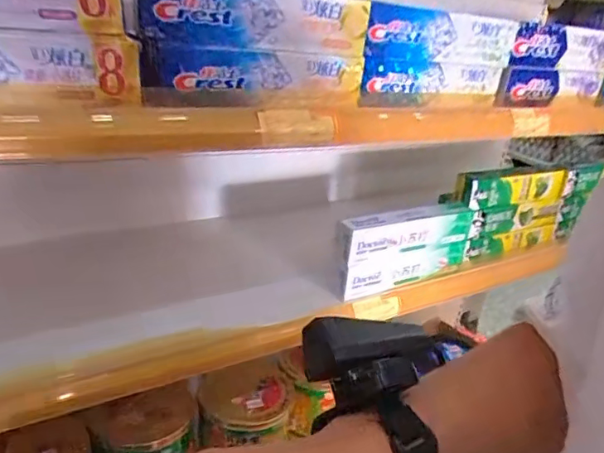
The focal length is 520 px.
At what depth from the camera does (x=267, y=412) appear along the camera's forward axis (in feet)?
2.408

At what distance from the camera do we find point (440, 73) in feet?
2.258

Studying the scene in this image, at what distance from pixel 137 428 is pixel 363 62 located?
53.3 cm

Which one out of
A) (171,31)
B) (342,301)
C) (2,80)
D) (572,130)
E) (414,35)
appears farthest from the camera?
(572,130)

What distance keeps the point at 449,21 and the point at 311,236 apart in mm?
527

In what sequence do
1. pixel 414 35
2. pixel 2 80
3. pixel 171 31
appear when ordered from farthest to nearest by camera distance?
pixel 414 35 → pixel 171 31 → pixel 2 80

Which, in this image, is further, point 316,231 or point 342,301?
point 316,231

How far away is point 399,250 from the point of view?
76.5 centimetres

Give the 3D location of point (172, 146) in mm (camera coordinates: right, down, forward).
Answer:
(-120, -73, 513)

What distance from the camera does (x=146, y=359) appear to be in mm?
600

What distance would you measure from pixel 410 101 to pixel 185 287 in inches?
21.70

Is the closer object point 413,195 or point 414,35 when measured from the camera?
point 414,35

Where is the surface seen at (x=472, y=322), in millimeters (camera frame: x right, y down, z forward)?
(582, 330, 1728)

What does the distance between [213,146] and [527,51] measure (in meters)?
0.479

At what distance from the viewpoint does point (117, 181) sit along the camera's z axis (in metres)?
0.857

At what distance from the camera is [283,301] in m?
0.752

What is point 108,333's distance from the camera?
0.660 m

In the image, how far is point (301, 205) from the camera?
3.500ft

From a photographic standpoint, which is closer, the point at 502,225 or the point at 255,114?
the point at 255,114

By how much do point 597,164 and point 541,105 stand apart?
253mm

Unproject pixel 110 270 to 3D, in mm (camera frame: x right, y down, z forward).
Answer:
(-334, 81, 934)

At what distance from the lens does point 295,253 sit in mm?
1072

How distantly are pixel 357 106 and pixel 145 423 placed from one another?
1.588 ft
